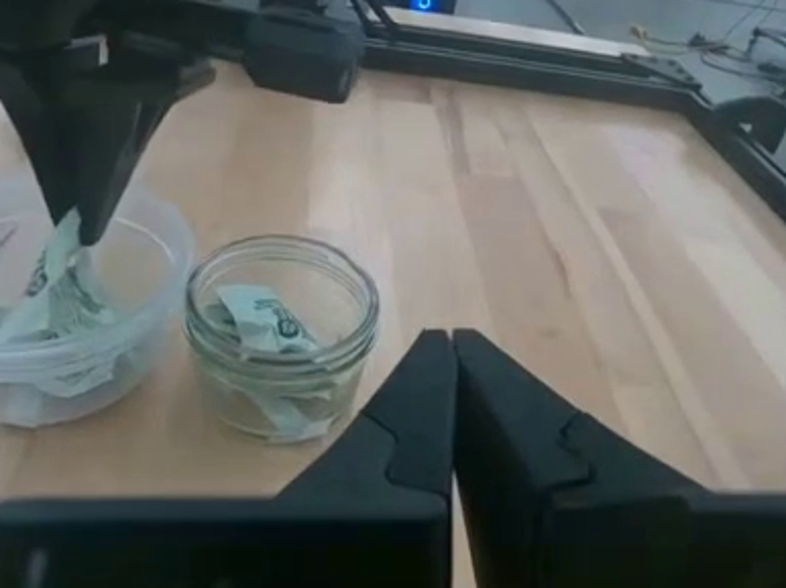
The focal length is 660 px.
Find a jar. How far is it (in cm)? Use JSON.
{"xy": [277, 393], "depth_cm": 23.3}
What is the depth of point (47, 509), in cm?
3.6
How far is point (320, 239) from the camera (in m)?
0.359
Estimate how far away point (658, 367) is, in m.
0.320
